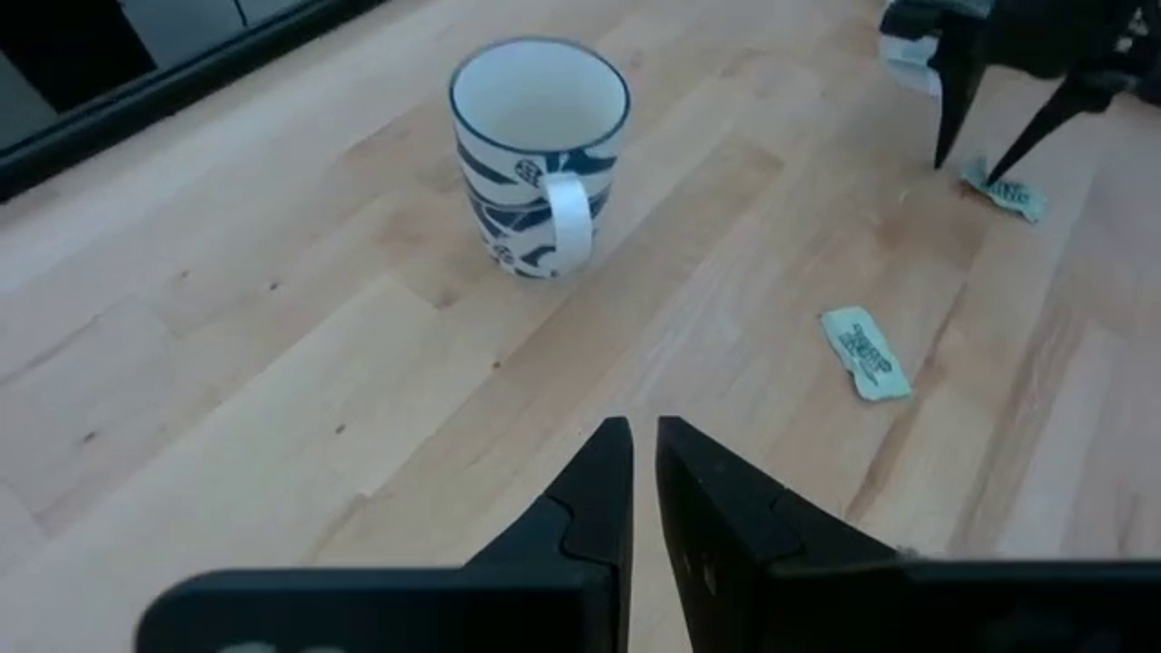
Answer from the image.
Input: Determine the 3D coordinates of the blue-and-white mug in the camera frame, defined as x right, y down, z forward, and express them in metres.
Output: (-0.025, -0.126, 0.309)
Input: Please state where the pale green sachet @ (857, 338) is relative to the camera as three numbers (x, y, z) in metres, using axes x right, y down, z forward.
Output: (0.163, 0.003, 0.351)
